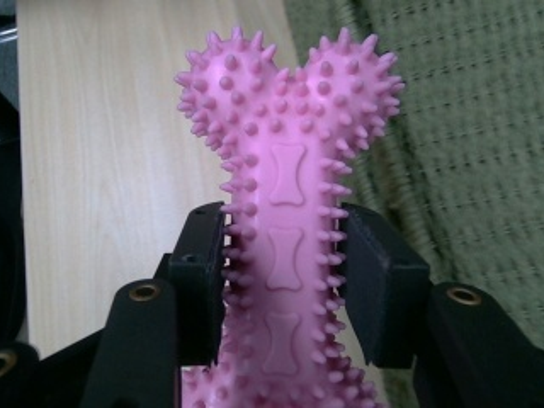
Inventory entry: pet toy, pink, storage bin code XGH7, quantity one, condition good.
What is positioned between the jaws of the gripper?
A pink, spiky, bone-shaped toy
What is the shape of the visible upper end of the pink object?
It splits into two rounded lobes, like the end of a cartoon bone.
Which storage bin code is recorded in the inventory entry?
XGH7
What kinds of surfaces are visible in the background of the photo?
A light wood-grain surface is visible on the left, and a green textured fabric is on the right.
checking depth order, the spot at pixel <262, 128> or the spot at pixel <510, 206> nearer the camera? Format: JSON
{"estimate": "spot at pixel <262, 128>"}
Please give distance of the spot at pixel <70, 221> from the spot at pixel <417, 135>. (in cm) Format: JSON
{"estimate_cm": 26.8}
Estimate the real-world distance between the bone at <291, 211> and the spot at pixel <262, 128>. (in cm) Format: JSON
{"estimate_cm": 2.0}
